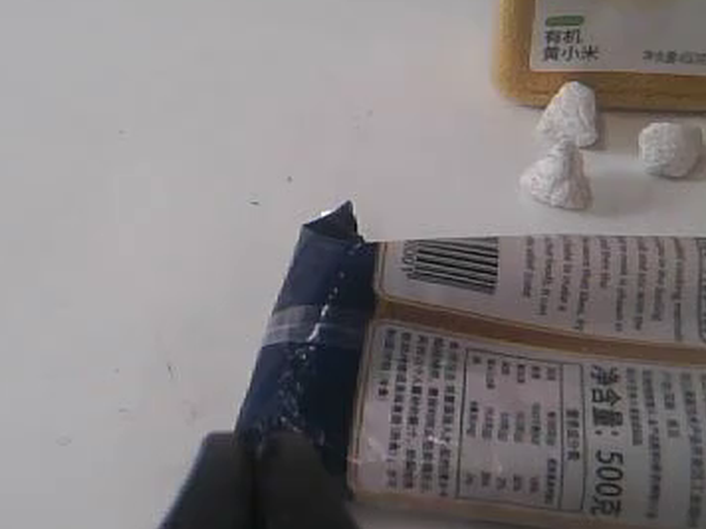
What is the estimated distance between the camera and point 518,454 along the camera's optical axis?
8.49 inches

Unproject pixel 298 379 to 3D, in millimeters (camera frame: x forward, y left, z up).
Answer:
(227, 13, -27)

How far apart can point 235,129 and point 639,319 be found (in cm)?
15.8

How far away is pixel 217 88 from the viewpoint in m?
0.35

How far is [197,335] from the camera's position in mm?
274

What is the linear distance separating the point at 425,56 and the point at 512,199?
8.1 centimetres

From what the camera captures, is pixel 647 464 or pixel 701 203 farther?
pixel 701 203

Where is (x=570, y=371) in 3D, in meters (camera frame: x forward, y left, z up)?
(0.228, -0.048, -0.024)

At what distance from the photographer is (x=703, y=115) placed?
0.33 meters

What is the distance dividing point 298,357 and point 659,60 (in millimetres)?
162

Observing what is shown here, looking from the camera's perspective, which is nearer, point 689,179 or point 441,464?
point 441,464

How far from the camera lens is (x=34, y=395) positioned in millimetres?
261

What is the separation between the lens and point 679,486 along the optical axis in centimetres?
21.0

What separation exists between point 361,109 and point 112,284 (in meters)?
0.11

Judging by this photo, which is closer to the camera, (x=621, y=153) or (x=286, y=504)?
(x=286, y=504)

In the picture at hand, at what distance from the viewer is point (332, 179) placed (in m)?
0.32

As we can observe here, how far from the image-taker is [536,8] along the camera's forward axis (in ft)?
1.01

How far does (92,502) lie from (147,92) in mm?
170

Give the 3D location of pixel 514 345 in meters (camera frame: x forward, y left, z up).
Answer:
(0.232, -0.037, -0.019)

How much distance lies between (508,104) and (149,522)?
188 millimetres

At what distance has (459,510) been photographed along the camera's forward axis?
0.22 metres

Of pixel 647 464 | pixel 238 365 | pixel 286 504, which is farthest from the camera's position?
pixel 238 365

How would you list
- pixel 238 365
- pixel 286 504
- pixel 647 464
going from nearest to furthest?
pixel 286 504 < pixel 647 464 < pixel 238 365
